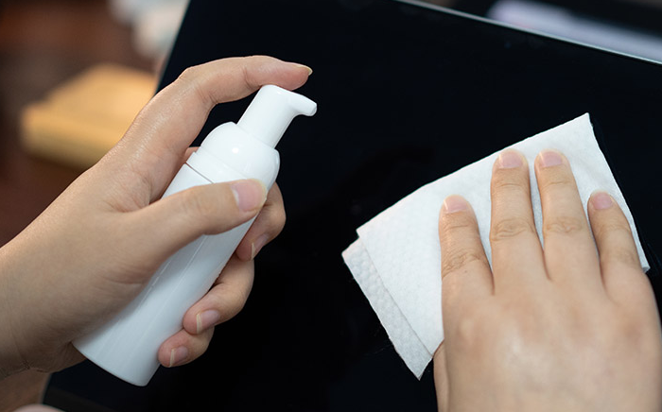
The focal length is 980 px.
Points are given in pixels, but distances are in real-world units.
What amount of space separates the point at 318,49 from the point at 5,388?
0.26 metres

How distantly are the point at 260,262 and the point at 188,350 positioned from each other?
71mm

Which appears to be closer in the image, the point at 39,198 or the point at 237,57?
the point at 237,57

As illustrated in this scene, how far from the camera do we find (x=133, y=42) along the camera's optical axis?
1.00 metres

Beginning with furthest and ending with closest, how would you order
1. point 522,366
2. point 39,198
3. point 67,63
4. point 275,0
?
1. point 67,63
2. point 39,198
3. point 275,0
4. point 522,366

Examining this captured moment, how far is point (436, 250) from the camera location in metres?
0.43

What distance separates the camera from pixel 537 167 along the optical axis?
427mm

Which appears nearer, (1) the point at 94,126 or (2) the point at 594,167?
(2) the point at 594,167

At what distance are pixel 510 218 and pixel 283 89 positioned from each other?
0.37 ft

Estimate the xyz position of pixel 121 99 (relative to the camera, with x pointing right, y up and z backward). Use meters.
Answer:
(-0.18, 0.09, -0.86)

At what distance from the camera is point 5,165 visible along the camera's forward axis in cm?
81

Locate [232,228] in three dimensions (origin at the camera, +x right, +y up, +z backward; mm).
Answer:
(-41, -9, -409)

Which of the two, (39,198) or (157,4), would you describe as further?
(157,4)

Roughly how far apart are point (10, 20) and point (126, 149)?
2.26 ft

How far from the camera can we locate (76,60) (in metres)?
0.97

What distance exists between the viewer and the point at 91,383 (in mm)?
509

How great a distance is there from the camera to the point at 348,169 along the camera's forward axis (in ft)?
1.60

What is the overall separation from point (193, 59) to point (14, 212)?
276mm

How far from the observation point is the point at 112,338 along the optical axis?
42 centimetres

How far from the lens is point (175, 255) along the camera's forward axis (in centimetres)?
42

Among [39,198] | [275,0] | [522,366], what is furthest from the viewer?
[39,198]

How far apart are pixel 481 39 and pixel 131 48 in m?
0.58

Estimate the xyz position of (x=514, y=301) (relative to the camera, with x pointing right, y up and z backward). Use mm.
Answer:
(71, -37, -372)
